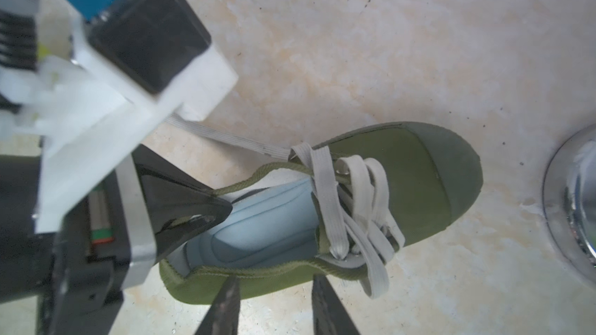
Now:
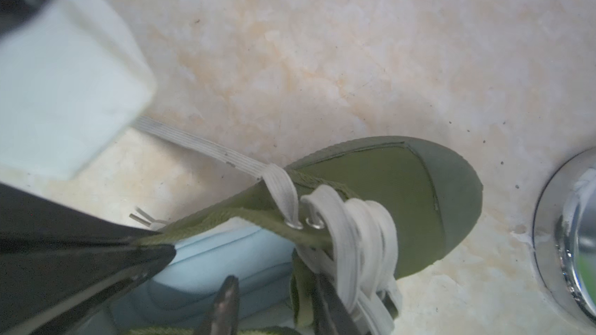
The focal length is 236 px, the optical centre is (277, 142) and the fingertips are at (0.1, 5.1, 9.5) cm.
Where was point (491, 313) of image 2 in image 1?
[510, 280]
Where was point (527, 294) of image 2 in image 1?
[545, 263]
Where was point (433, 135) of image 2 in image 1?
[435, 124]
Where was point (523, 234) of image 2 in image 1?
[532, 205]
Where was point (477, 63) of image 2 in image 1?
[469, 61]
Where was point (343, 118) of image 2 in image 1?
[355, 115]
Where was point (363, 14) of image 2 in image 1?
[366, 34]
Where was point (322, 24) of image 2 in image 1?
[334, 45]
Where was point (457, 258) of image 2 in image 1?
[470, 229]
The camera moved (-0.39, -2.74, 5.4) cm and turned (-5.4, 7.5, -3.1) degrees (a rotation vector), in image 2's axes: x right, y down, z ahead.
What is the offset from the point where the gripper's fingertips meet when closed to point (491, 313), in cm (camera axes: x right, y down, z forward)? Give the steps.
Match in image 1: (510, 280)
Lens distortion: small
Corrected for the turn = (510, 280) rotated by (5.4, -7.5, 3.1) degrees = (441, 249)
Shift in y = 249 - 313 = -64 px
Pixels from centre = 249 - 142 = 107 px
Depth = (focal length · move down - pixels from centre · move ahead) / shift = (236 · (-2.74) - 107 · 5.4) / (-64) = (-646.64 - 577.8) / (-64) = -1224.44 / (-64) = 19.1 cm
Right of the camera ≈ 17.4 cm
Down from the camera ≈ 12.9 cm
From the fingertips = (right, down, depth) - fingertips = (17.4, 12.9, 19.1) - (0.1, 5.1, 9.5) = (17.3, 7.8, 9.6) cm
Would the fingertips close on that exact spot? no
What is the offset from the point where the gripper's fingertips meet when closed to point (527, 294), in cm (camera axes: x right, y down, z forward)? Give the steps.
Match in image 1: (545, 263)
Lens distortion: small
Corrected for the turn = (545, 263) rotated by (5.4, -7.5, 3.1) degrees = (469, 235)
Shift in y = 235 - 294 = -59 px
Pixels from centre = 235 - 142 = 93 px
Depth = (focal length · move down - pixels from centre · move ahead) / shift = (236 · (-2.74) - 93 · 5.4) / (-59) = (-646.64 - 502.2) / (-59) = -1148.84 / (-59) = 19.5 cm
Right of the camera ≈ 20.8 cm
Down from the camera ≈ 11.7 cm
From the fingertips = (right, down, depth) - fingertips = (20.8, 11.7, 19.5) - (0.1, 5.1, 9.5) = (20.7, 6.6, 10.0) cm
Would the fingertips close on that exact spot? no
